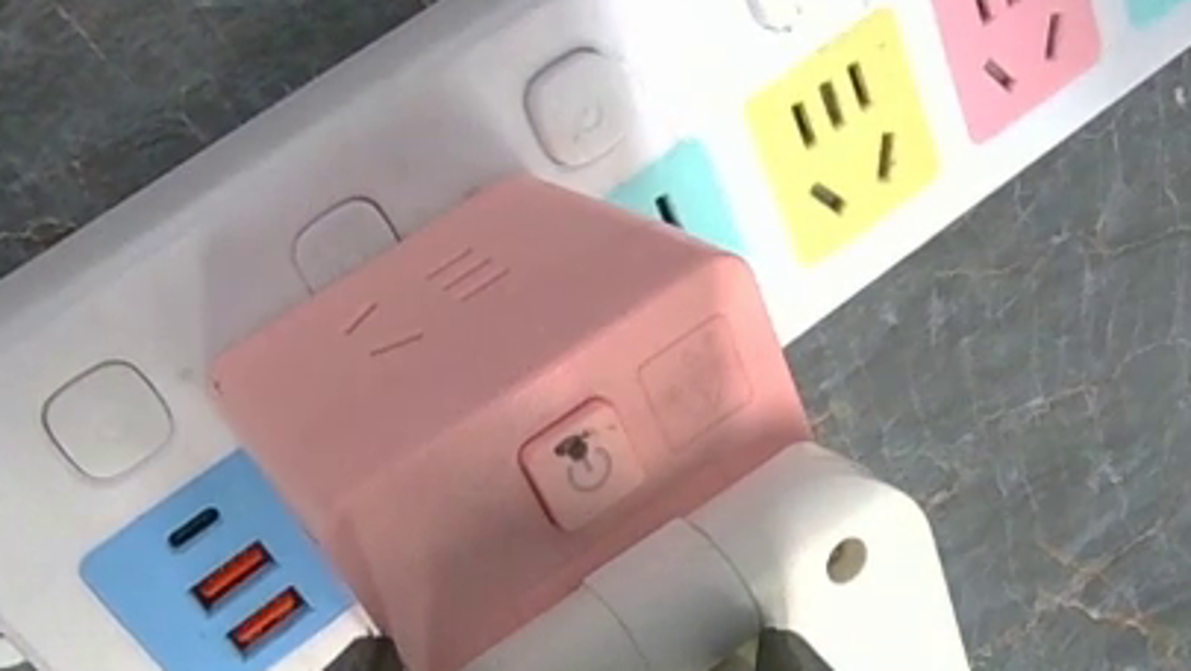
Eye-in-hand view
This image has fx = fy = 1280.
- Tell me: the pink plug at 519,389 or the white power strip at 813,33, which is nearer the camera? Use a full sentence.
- Of the pink plug at 519,389 and the white power strip at 813,33, the shallower in depth is the pink plug.
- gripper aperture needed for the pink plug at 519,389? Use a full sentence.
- The estimated width of the pink plug at 519,389 is 5.6 centimeters.
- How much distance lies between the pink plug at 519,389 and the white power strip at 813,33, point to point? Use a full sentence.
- The distance from the pink plug at 519,389 to the white power strip at 813,33 is 10.4 centimeters.
